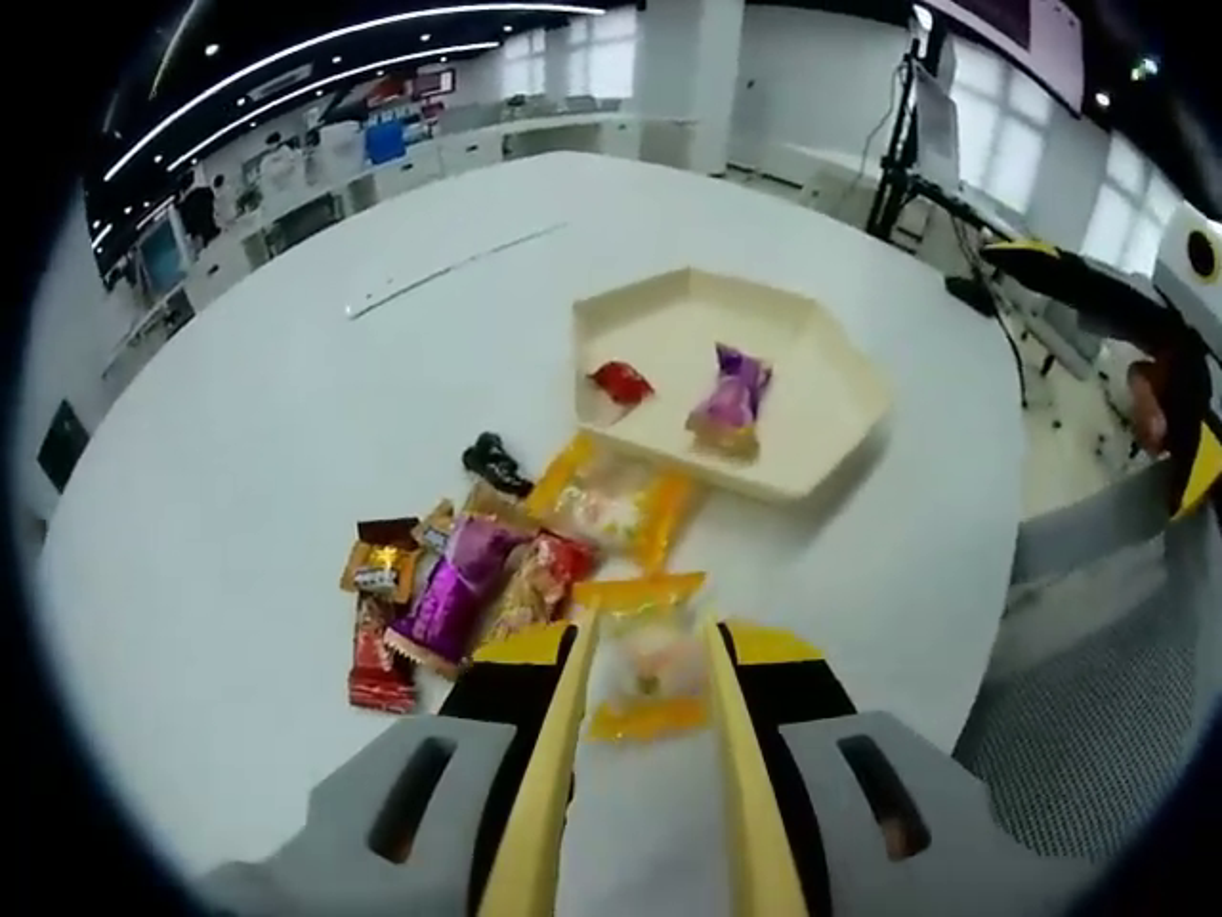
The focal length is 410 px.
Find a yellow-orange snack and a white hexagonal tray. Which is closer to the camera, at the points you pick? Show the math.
Yellow-orange snack: pixel (613, 501), depth ≈ 18.4 cm
White hexagonal tray: pixel (659, 323), depth ≈ 30.2 cm
Depths: 18.4 < 30.2
Closer: yellow-orange snack
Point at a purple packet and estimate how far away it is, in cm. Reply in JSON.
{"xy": [722, 419], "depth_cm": 21.6}
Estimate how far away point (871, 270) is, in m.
0.445
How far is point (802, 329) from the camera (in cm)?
29.5
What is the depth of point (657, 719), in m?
0.137
